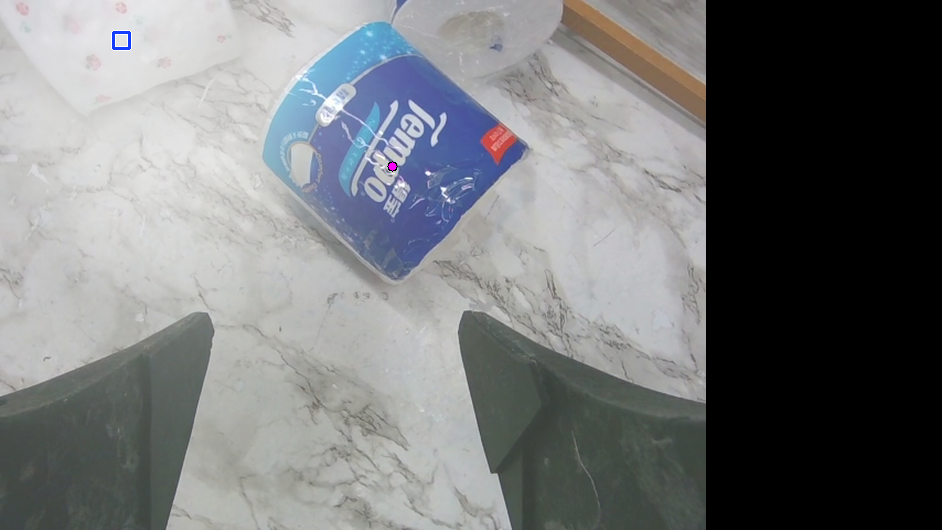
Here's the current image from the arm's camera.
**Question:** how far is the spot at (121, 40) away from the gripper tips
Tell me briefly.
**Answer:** About 21.7 cm straight-line.

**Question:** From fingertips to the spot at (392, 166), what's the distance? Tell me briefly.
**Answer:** Distance is 9.3 cm.

